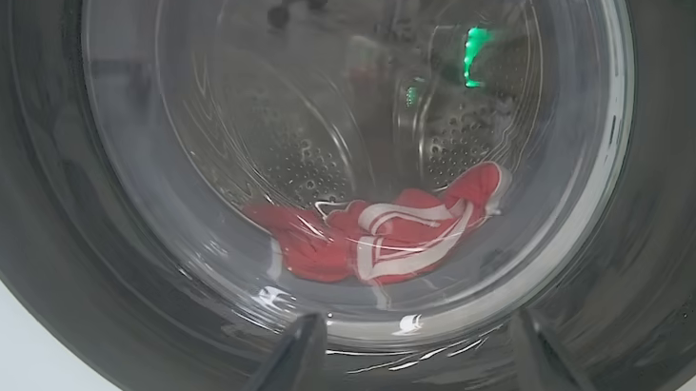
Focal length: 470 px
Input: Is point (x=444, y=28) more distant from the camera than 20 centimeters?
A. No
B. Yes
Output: B
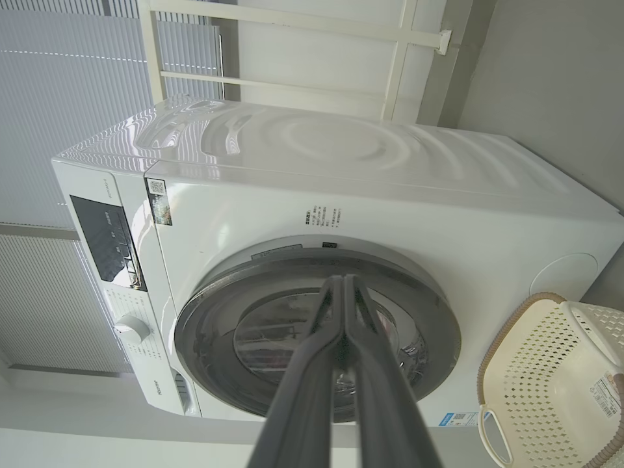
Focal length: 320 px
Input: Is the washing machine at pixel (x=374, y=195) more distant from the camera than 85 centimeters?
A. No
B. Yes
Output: A
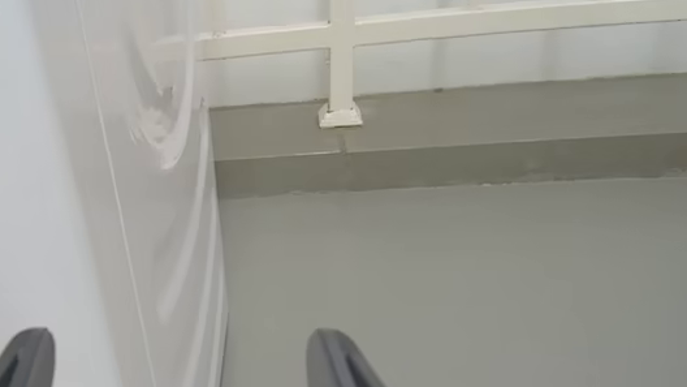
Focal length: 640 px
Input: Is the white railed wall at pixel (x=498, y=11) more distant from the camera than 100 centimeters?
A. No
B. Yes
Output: B
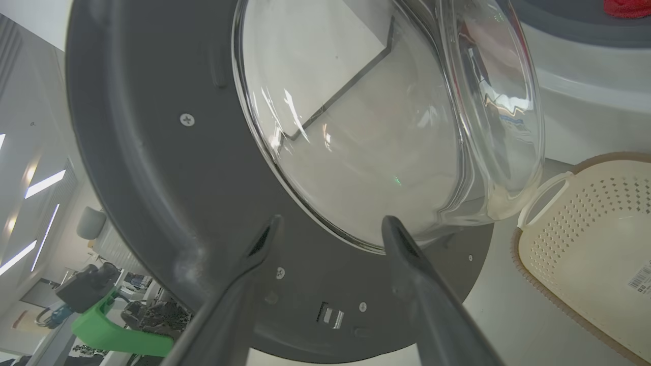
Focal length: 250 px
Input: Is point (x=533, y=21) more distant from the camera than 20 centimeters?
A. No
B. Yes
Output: B
